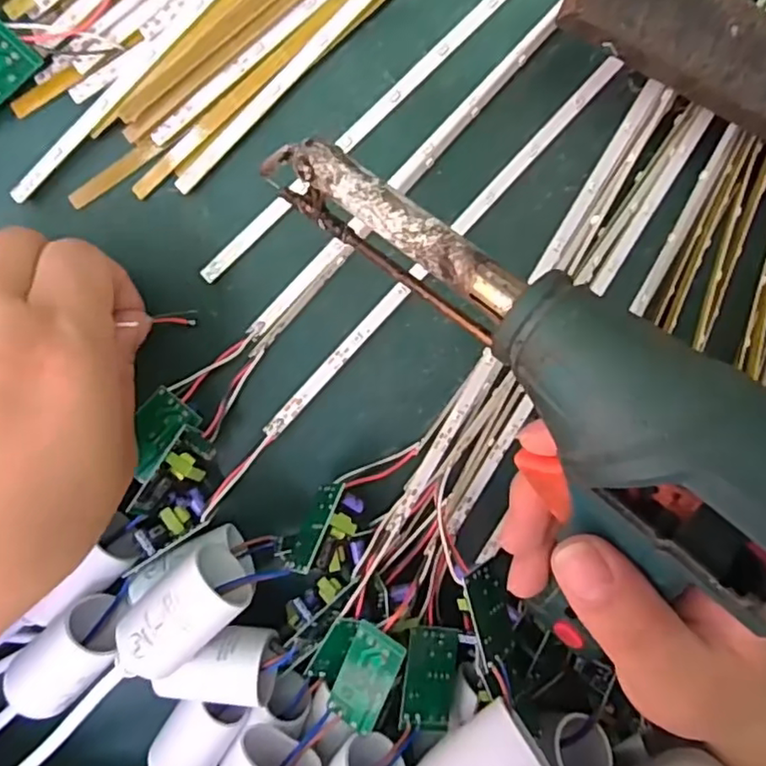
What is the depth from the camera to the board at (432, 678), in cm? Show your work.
Opposite edges: (435, 626), (424, 730)
Physical size across the view ≈ 4.1 cm
Size in the image = sqrt((435 - 424)^2 + (730 - 626)^2) = 105 px
Focal length ≈ 620 px
Distance from the camera = focal length * physical size / size in the image = 620 * 4.1 / 105 = 24.2 cm
